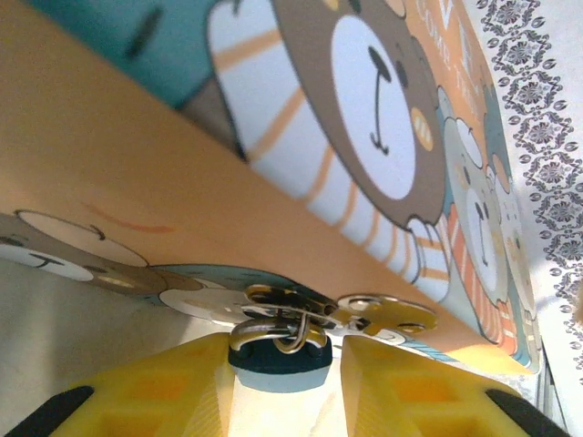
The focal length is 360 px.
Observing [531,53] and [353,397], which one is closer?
[353,397]

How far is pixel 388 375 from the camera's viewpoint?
70mm

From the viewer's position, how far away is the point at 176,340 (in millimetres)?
98

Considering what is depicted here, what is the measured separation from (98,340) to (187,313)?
0.024m

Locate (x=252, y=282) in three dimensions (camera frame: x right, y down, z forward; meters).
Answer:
(-0.006, 0.012, 0.070)

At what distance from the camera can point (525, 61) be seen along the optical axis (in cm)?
51.0

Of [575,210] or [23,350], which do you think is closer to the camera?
[23,350]

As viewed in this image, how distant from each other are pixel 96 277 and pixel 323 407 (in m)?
0.100

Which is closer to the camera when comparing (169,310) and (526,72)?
(169,310)

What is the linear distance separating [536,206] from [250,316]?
0.593 metres

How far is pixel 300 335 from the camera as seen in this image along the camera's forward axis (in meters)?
0.083

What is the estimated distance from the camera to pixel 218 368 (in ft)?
0.247

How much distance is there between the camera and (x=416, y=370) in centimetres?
7.2

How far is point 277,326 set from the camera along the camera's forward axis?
8.2 cm

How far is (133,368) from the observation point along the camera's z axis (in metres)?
0.072

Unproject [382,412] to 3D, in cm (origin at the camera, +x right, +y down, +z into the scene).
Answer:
(1.6, 3.2, 5.9)
